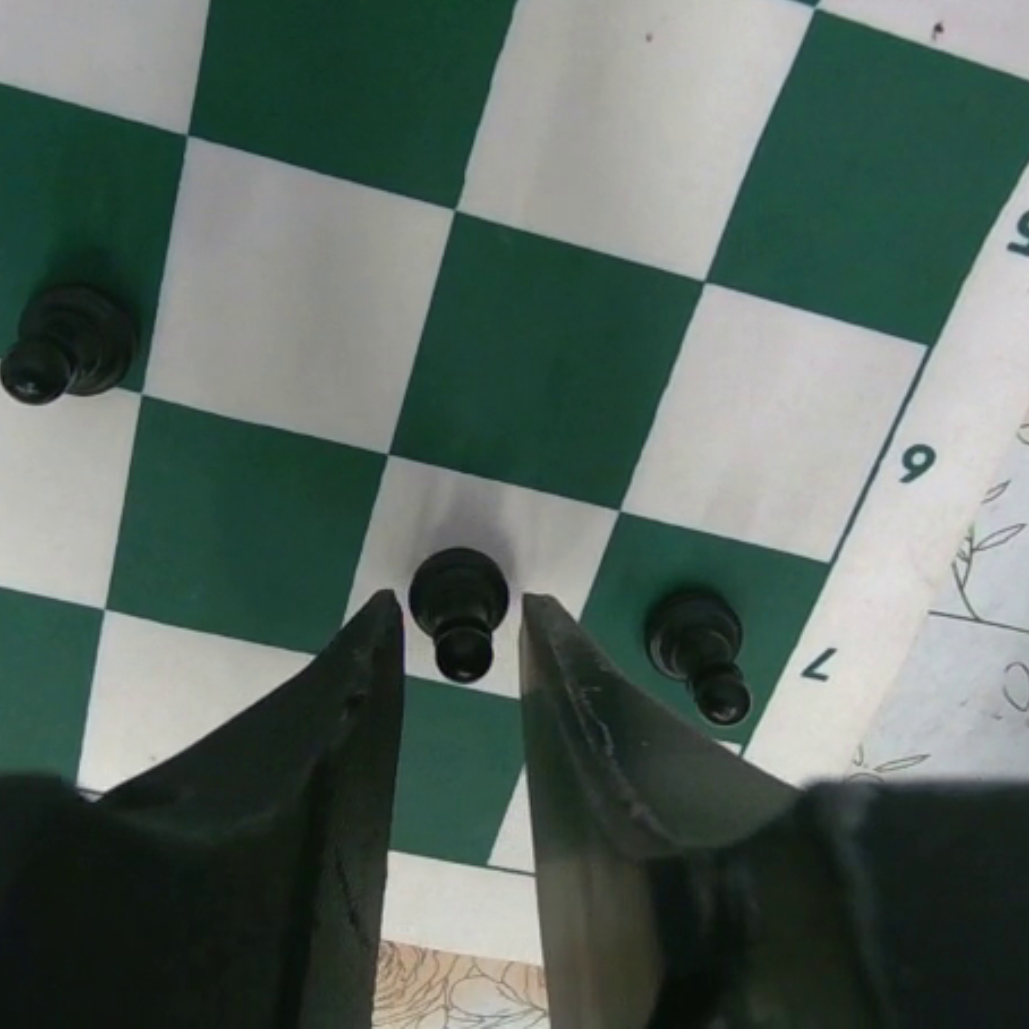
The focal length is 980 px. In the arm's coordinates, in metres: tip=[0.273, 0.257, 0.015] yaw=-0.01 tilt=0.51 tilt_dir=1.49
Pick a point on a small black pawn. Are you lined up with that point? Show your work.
Small black pawn: pixel (456, 597)
Going straight down, the gripper lands at: (464, 616)
Error right in the picture ≈ -0.001 m
Error up in the picture ≈ 0.003 m
Picture right, in the arm's axes = (cos(yaw), sin(yaw)) = (cos(-0.01), sin(-0.01)) = (1.000, -0.010)
Picture up, in the arm's axes = (-sin(yaw), cos(yaw)) = (0.010, 1.000)
Move = error right * picture right + error up * picture up = -0.001 * (1.000, -0.010) + 0.003 * (0.010, 1.000) = (-0.001, 0.003) m
Goal = tip + move = (0.273, 0.257) + (-0.001, 0.003) = (0.272, 0.260) m
Length of the move = sqrt((-0.001)^2 + 0.003^2) = 0.003 m
Lined up (within 0.02 m)? 0.003 < 0.02, so yes
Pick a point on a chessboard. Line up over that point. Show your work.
Chessboard: pixel (597, 234)
Going straight down, the gripper lands at: (464, 616)
Error right in the picture ≈ 0.019 m
Error up in the picture ≈ 0.055 m
Picture right, in the arm's axes = (cos(yaw), sin(yaw)) = (cos(-0.01), sin(-0.01)) = (1.000, -0.010)
Picture up, in the arm's axes = (-sin(yaw), cos(yaw)) = (0.010, 1.000)
Move = error right * picture right + error up * picture up = 0.019 * (1.000, -0.010) + 0.055 * (0.010, 1.000) = (0.020, 0.055) m
Goal = tip + move = (0.273, 0.257) + (0.020, 0.055) = (0.293, 0.312) m
Length of the move = sqrt(0.020^2 + 0.055^2) = 0.059 m
Lined up before the move (within 0.02 m)? 0.059 >= 0.02, so no
